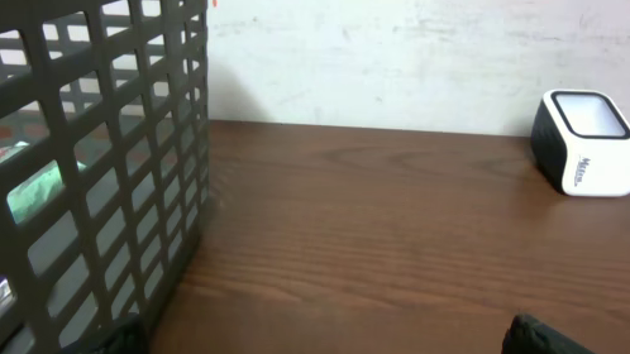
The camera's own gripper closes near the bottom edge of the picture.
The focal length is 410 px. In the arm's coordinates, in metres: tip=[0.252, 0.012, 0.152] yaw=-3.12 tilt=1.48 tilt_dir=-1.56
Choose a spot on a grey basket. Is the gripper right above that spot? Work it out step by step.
Grey basket: at (114, 97)
Going straight down, the gripper lands: below the picture
Gap right in the picture ≈ -0.095 m
Gap up in the picture ≈ 0.116 m
Picture right, in the arm's axes = (cos(yaw), sin(yaw)) = (cos(-3.12), sin(-3.12)) = (-1.000, -0.022)
Picture up, in the arm's axes = (-sin(yaw), cos(yaw)) = (0.022, -1.000)
Move = gap right × picture right + gap up × picture up = -0.095 × (-1.000, -0.022) + 0.116 × (0.022, -1.000) = (0.098, -0.114) m
New position = tip + move = (0.252, 0.012) + (0.098, -0.114) = (0.350, -0.102) m
Length of the move = √(0.098² + (-0.114)²) = 0.150 m
Lined up (within 0.02 m)? 0.150 ≥ 0.02, so no
